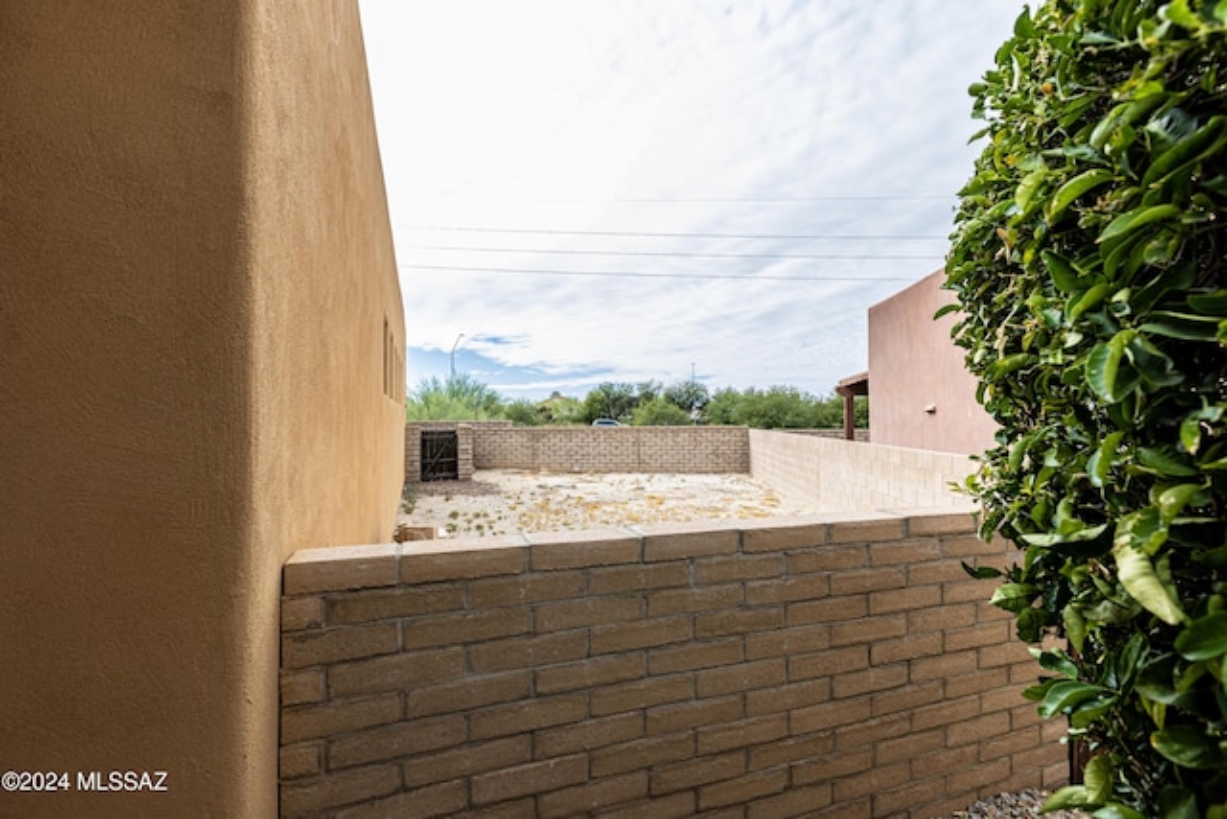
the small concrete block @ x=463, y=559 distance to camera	1.87m.
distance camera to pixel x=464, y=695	1.86m.
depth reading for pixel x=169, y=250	1.71m.
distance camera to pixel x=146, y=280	1.70m.
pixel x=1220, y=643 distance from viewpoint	1.51m.
